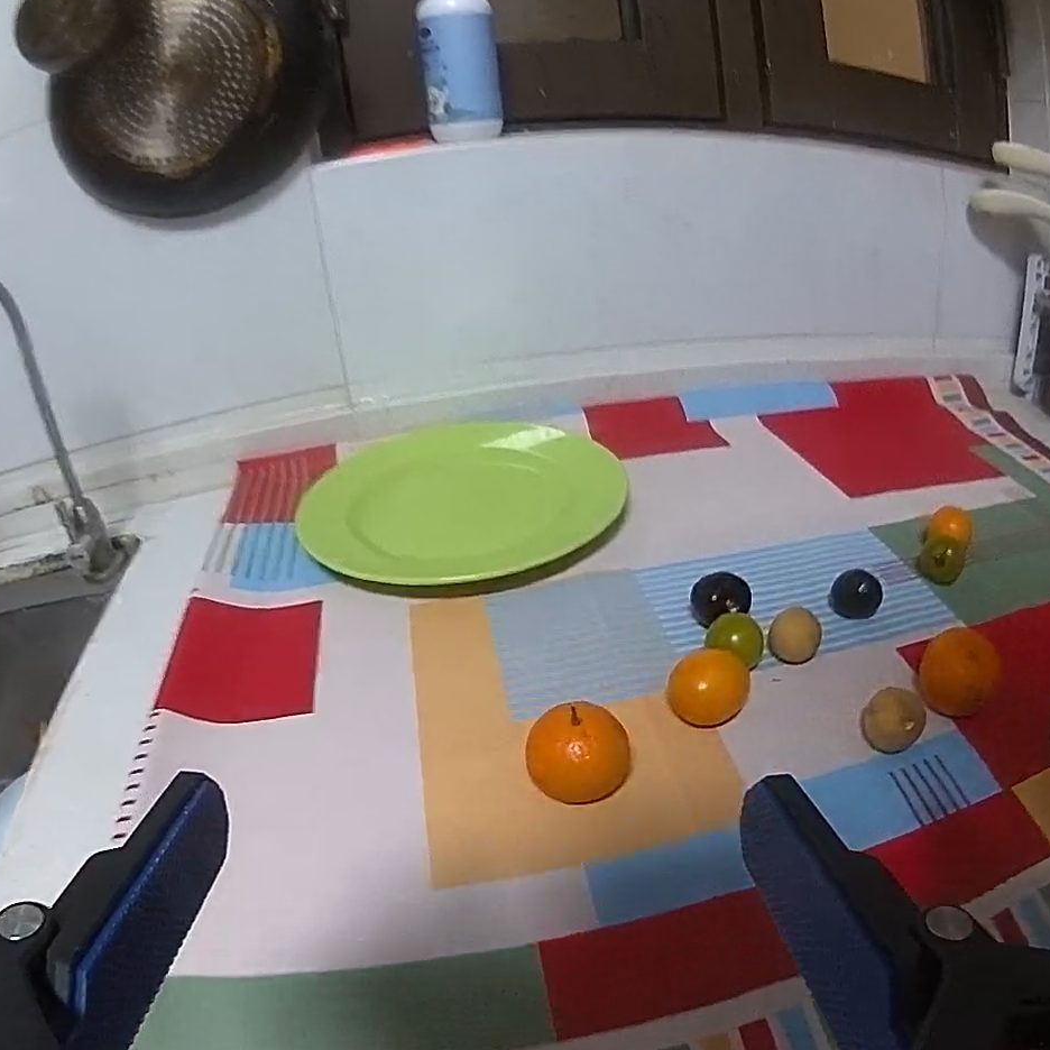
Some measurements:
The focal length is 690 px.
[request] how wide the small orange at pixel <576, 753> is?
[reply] 3.9 cm wide.
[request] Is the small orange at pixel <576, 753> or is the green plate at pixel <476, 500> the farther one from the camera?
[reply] It's the green plate.
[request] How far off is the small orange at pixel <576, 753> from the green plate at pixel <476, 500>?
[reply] Just about 24.7 cm.
